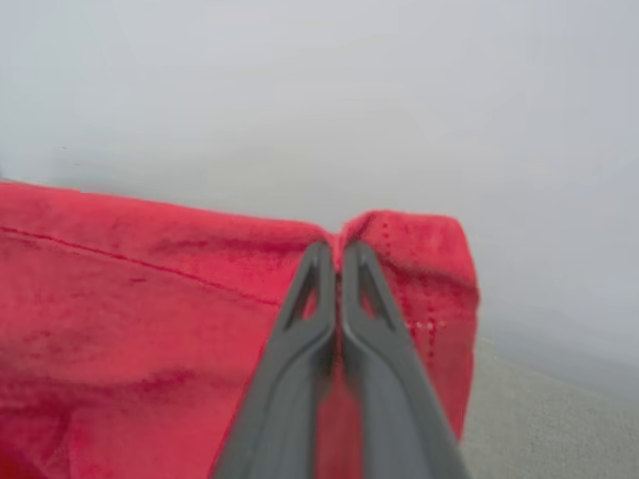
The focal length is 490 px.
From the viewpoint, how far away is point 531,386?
0.458 meters

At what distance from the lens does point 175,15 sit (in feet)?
1.990

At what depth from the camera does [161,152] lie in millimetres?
766

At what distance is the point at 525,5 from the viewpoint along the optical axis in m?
0.432

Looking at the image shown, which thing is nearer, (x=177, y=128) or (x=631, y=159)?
(x=631, y=159)

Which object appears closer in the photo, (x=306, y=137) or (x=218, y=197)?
(x=306, y=137)

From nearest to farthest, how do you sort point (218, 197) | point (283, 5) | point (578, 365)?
point (283, 5) < point (578, 365) < point (218, 197)

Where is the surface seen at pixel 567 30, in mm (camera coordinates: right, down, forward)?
(226, -191, 429)

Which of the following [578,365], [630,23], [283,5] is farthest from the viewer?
[578,365]

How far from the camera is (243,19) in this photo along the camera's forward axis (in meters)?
0.566

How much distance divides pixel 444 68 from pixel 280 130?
231 millimetres

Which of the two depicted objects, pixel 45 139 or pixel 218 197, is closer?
pixel 218 197

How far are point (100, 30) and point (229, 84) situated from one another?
0.213 m

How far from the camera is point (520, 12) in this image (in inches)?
17.22

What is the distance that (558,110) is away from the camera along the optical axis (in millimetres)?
472

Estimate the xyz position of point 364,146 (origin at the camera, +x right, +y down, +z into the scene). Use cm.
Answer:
(5.5, -11.5, 59.3)

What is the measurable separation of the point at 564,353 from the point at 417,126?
0.368m

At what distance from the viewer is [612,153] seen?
1.552 ft

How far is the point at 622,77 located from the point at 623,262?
214mm

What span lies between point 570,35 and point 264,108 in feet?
1.176

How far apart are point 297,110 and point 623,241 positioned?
15.95 inches

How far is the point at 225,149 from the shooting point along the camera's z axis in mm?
698

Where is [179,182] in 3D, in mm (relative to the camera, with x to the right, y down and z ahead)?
(-225, -93, 786)
